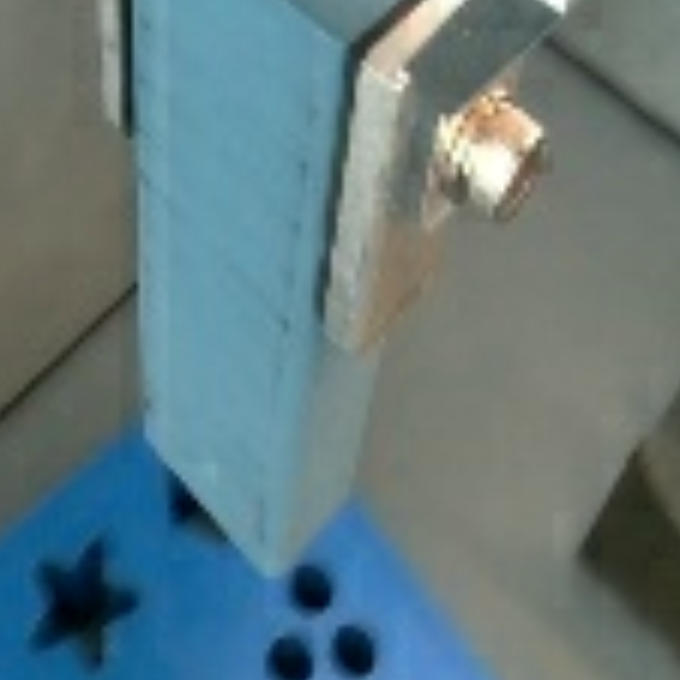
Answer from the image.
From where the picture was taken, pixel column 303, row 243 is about 5.2 inches away.
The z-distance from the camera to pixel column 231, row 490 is 7.0 inches.
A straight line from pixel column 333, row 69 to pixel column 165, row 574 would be 11.7 inches long.
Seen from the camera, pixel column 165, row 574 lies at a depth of 15.2 inches.
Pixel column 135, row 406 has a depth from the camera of 19.0 inches.
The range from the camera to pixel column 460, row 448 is 19.6 inches.
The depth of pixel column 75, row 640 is 14.7 inches.
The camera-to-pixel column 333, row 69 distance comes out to 4.5 inches.
